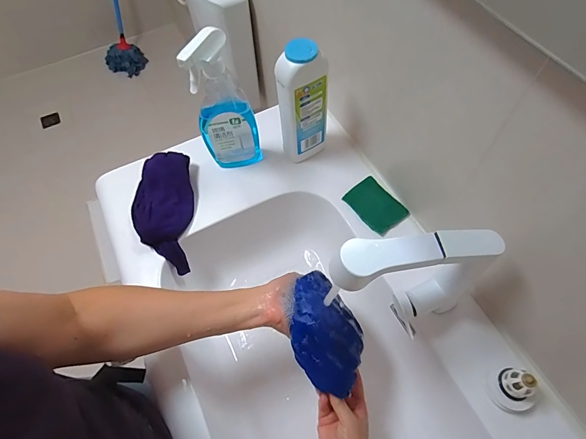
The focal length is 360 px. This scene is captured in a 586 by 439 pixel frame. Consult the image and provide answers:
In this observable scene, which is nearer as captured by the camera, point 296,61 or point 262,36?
point 296,61

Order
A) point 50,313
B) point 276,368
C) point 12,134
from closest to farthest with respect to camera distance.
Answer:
1. point 50,313
2. point 276,368
3. point 12,134

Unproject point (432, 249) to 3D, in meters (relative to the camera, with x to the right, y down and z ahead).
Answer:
(0.143, 0.031, 0.372)

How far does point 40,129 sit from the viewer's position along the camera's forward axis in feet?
6.366

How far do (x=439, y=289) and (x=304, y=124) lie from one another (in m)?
0.334

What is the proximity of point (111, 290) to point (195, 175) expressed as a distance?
0.986ft

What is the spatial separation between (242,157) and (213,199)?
0.311ft

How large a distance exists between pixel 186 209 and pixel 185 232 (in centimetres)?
4.3

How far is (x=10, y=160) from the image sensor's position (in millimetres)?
1906

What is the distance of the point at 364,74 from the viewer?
0.710 m

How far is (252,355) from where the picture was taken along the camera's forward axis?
2.116 ft

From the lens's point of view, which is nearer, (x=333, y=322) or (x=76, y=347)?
(x=76, y=347)

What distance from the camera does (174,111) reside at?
2.128 m

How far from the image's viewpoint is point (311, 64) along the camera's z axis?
52.2 cm

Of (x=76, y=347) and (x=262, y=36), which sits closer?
(x=76, y=347)

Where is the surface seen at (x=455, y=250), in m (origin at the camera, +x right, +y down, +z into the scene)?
(0.168, 0.032, 0.374)

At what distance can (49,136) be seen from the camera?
1.971m

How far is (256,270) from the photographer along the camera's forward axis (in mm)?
745

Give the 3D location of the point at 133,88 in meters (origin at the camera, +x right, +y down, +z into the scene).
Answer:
(-0.920, -0.755, 2.091)

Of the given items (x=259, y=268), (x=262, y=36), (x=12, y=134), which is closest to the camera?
(x=259, y=268)

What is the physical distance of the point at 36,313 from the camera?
0.343m

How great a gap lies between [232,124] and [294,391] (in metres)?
0.466

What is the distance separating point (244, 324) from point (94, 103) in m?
2.059
